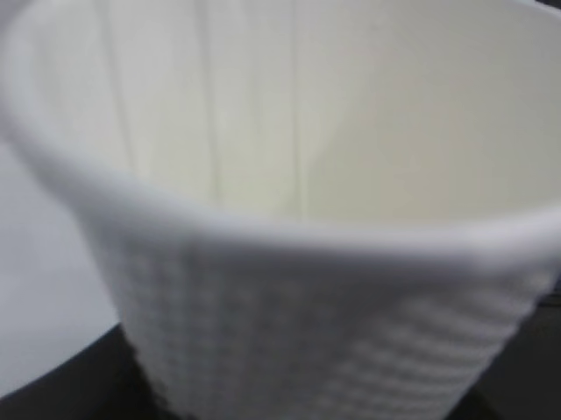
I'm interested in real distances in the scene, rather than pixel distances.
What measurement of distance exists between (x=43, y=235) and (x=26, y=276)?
69 millimetres

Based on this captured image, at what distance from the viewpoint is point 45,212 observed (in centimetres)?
55.4

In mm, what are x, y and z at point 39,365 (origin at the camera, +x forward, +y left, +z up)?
(365, 203, -143)

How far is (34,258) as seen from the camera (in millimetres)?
479

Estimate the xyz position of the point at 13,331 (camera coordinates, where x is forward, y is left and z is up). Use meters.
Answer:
(0.394, 0.242, -0.123)

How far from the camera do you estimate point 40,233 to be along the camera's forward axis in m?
0.52

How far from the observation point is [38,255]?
0.48 metres

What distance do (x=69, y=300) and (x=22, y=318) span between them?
4.2 cm

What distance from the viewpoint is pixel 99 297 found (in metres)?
0.43

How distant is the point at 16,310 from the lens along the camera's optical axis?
16.35 inches

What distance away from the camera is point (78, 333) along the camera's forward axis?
393 mm

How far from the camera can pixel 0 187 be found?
602 mm

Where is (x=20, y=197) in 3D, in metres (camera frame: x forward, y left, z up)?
(0.582, 0.348, -0.002)

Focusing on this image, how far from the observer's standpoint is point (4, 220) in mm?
537
